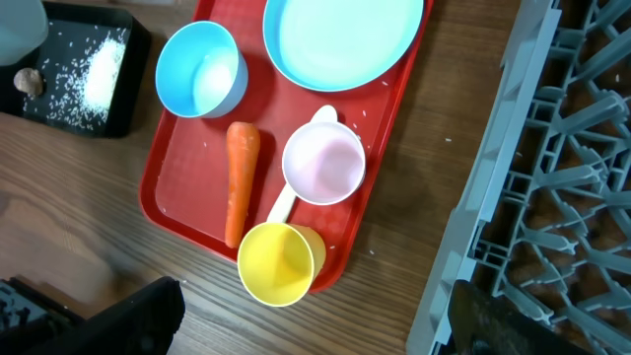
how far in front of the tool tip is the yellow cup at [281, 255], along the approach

214 mm

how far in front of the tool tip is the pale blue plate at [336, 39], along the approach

337 mm

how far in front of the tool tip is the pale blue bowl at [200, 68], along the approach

380 mm

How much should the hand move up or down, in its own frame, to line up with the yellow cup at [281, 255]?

down: 156 mm

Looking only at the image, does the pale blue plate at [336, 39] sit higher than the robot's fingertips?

yes

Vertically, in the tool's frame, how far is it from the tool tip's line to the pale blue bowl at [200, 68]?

up: 26 mm

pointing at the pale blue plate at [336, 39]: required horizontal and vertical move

right: 26 mm, up: 62 mm

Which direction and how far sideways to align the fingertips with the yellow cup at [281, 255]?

left: 36 mm

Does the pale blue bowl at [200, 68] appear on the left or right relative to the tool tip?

left

